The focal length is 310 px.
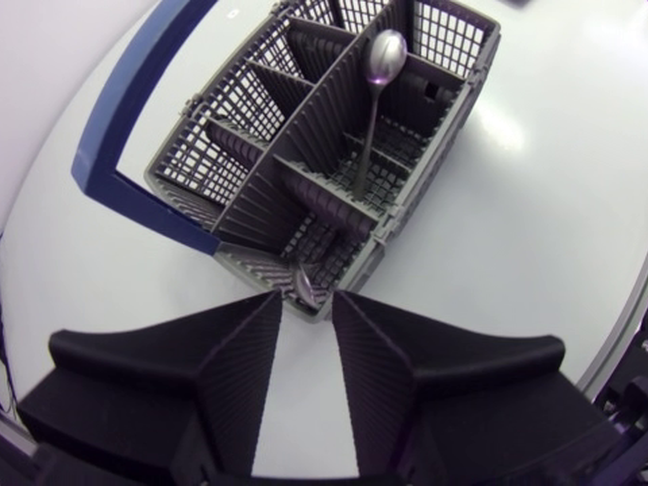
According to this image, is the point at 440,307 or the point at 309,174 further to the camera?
the point at 440,307

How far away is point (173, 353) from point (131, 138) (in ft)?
1.358

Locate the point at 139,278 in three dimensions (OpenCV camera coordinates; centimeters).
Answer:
(-21.0, 4.5, 30.4)

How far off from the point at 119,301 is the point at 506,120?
471 millimetres

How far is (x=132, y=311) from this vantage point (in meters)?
0.301

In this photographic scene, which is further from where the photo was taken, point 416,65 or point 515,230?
point 515,230

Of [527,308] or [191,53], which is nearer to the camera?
[527,308]

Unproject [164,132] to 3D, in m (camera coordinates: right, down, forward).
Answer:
(-0.200, -0.136, 0.328)

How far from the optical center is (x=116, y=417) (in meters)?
0.032

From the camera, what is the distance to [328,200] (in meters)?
0.176

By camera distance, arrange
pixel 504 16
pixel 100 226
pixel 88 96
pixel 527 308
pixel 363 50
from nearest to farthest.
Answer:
pixel 363 50 → pixel 527 308 → pixel 504 16 → pixel 100 226 → pixel 88 96

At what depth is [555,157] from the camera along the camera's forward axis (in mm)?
227

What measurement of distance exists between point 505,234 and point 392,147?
126 mm

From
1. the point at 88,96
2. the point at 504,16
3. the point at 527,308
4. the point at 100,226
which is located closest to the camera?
the point at 527,308

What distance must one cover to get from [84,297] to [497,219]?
0.498 meters

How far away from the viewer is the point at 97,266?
324 millimetres

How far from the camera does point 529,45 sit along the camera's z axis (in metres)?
0.243

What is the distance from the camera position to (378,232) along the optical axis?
0.149 metres

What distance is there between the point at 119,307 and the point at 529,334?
17.12 inches

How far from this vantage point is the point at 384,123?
10.12 inches

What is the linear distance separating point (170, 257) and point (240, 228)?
0.162m

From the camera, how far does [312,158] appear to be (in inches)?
8.18

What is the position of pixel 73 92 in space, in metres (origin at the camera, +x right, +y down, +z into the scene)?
(-0.526, -0.307, 0.422)
